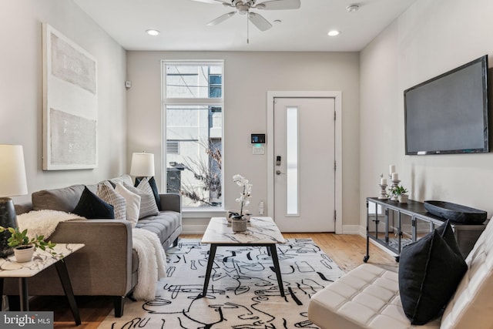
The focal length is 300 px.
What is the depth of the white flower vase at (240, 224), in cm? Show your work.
Edge pixels: (231, 225), (247, 225)
Real span: about 14.2 cm
Apparent span = 247 - 231 = 16 px
Depth = focal length * real span / apparent span = 300 * 14.2 / 16 = 266.2 cm
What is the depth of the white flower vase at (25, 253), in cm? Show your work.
Edge pixels: (13, 251), (34, 251)
Real span: about 11.4 cm
Apparent span = 34 - 13 = 21 px
Depth = focal length * real span / apparent span = 300 * 11.4 / 21 = 162.9 cm
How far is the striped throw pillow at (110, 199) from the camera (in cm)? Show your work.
Edge pixels: (98, 183), (126, 220)
Real span: about 40.2 cm
Apparent span = sqrt((126 - 98)^2 + (220 - 183)^2) = 46 px
Depth = focal length * real span / apparent span = 300 * 40.2 / 46 = 262.2 cm
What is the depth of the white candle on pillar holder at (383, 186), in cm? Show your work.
Edge pixels: (382, 174), (381, 199)
Real span: about 27.4 cm
Apparent span = sqrt((382 - 381)^2 + (199 - 174)^2) = 25 px
Depth = focal length * real span / apparent span = 300 * 27.4 / 25 = 328.8 cm
